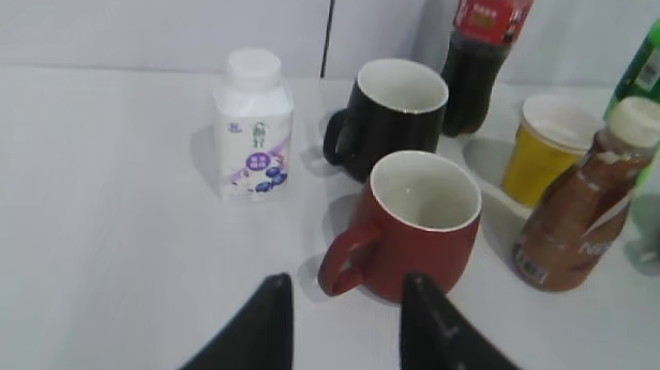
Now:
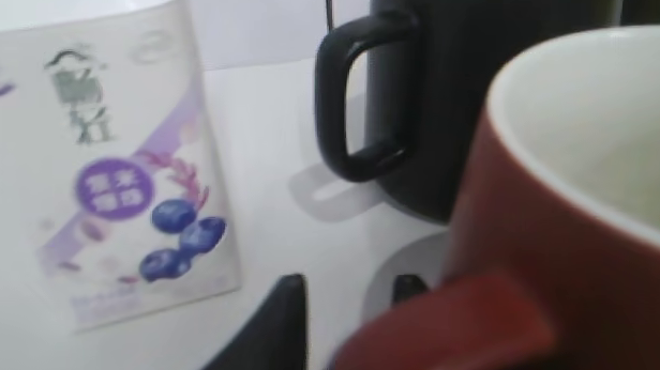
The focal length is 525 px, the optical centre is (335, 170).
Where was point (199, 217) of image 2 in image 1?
[280, 173]
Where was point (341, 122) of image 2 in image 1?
[333, 144]
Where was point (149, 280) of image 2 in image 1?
[257, 191]
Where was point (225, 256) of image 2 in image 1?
[283, 186]
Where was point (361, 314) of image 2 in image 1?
[329, 214]
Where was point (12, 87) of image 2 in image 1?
[241, 130]
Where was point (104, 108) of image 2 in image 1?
[263, 138]
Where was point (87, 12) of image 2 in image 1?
[268, 112]
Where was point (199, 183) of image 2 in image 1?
[283, 162]
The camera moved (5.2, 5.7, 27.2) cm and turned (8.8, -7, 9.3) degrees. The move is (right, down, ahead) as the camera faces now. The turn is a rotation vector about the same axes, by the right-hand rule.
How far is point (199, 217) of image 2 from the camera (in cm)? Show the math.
Same point in image 1: (280, 173)
Lens distortion: small
Corrected for the turn = (280, 173) rotated by (-8.8, 7, -9.3) degrees = (352, 258)
Shift in x = 352 - 199 = 153 px
Pixels from centre = 352 - 335 = 17 px
Depth = (focal length * move right - pixels from centre * move ahead) / shift = (525 * 5.2 - 17 * 27.2) / 153 = (2730 - 462.4) / 153 = 2267.6 / 153 = 14.8 cm
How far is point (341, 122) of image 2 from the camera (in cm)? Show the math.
Same point in image 1: (333, 144)
Lens distortion: small
Corrected for the turn = (333, 144) rotated by (-8.8, 7, -9.3) degrees = (400, 220)
Shift in y = 220 - 122 = 98 px
Pixels from centre = 220 - 170 = 50 px
Depth = (focal length * move down - pixels from centre * move ahead) / shift = (525 * 5.7 - 50 * 27.2) / 98 = (2992.5 - 1360) / 98 = 1632.5 / 98 = 16.7 cm
